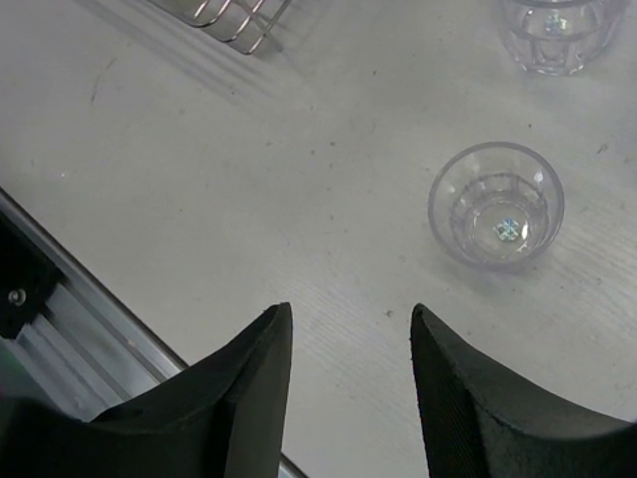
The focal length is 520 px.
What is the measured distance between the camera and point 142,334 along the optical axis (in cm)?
39.1

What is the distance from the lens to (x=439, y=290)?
317 millimetres

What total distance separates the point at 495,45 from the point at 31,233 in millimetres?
396

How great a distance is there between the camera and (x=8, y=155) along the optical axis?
49.0 centimetres

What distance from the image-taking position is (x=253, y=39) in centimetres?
40.4

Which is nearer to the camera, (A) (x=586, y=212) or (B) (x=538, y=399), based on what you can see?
(B) (x=538, y=399)

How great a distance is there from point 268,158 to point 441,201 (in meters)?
0.132

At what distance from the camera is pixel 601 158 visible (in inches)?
11.53

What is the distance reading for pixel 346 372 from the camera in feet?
1.085

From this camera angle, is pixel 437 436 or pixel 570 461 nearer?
pixel 570 461

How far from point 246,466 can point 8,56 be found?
55.3 centimetres

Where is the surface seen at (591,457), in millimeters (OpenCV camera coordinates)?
(23, 18, 42)

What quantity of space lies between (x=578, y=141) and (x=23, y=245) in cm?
42.3

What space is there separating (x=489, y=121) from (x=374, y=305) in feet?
0.451

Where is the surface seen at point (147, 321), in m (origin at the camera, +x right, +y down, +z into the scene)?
(-0.127, 0.061, 0.396)

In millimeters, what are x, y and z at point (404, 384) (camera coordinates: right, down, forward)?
(53, 89, 315)

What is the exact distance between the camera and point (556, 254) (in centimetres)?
29.4

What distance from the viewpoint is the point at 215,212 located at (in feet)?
1.280

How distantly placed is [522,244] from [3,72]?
497 millimetres

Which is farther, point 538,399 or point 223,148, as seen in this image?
point 223,148

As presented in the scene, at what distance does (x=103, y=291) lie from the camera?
0.415 m

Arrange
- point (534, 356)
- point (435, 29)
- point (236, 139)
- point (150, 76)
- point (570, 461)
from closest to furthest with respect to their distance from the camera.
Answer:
1. point (570, 461)
2. point (534, 356)
3. point (435, 29)
4. point (236, 139)
5. point (150, 76)

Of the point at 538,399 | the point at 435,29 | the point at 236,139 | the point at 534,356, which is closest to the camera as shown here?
the point at 538,399
